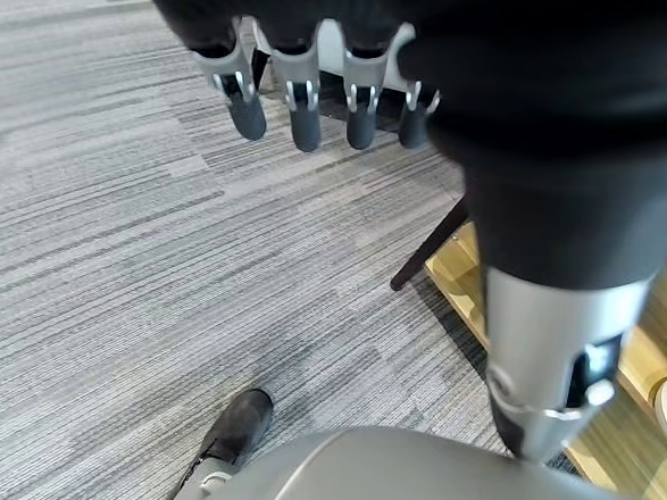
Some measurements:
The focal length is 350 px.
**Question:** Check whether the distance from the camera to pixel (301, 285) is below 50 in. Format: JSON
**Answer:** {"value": true}

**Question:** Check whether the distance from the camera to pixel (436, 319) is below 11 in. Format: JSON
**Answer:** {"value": false}

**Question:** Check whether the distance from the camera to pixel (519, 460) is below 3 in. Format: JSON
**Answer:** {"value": false}

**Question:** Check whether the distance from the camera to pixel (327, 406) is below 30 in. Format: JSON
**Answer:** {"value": true}

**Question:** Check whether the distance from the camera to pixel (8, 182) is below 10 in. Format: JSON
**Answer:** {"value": false}

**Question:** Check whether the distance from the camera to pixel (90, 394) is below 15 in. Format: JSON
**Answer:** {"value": false}

